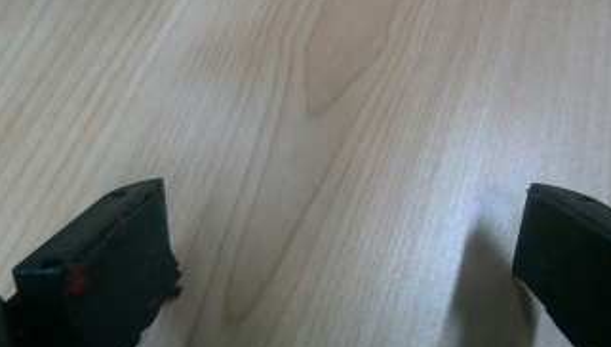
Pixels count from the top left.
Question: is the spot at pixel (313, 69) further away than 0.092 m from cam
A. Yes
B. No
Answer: A

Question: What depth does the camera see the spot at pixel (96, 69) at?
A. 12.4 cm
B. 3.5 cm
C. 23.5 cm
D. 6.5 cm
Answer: A

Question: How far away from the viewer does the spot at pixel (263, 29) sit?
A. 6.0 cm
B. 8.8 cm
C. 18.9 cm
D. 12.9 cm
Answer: D

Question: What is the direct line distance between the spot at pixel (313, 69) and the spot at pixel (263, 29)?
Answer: 2.1 cm.

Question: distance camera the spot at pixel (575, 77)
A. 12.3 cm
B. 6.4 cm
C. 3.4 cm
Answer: A

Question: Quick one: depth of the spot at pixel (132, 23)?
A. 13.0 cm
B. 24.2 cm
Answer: A

